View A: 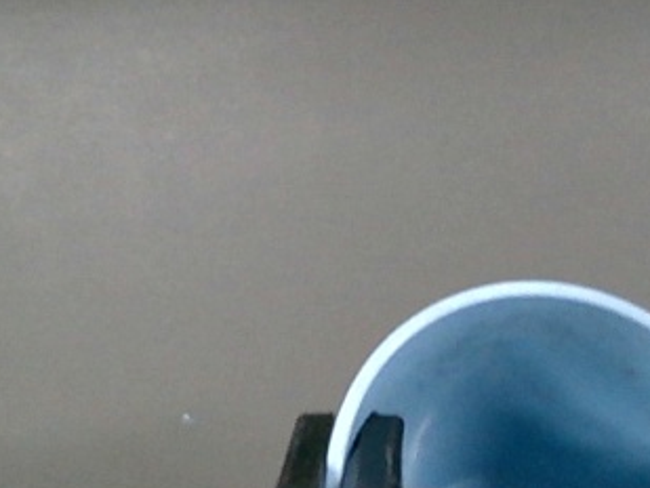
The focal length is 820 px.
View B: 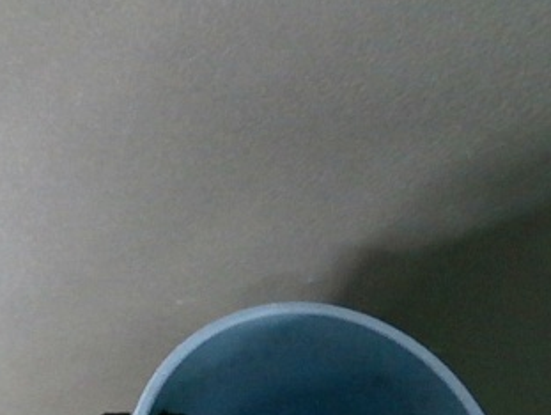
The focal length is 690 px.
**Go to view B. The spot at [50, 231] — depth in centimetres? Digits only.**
22.5

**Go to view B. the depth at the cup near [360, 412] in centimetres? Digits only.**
17.7

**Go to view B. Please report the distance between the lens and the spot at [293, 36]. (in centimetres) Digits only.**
14.8

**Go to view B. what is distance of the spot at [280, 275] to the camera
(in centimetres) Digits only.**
19.2

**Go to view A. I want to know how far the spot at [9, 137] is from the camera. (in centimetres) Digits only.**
54.8

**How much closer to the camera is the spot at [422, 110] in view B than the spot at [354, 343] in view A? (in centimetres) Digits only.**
37.6

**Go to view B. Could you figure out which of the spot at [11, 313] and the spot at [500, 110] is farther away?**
spot at [11, 313]

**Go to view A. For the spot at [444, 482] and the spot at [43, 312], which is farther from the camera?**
spot at [43, 312]

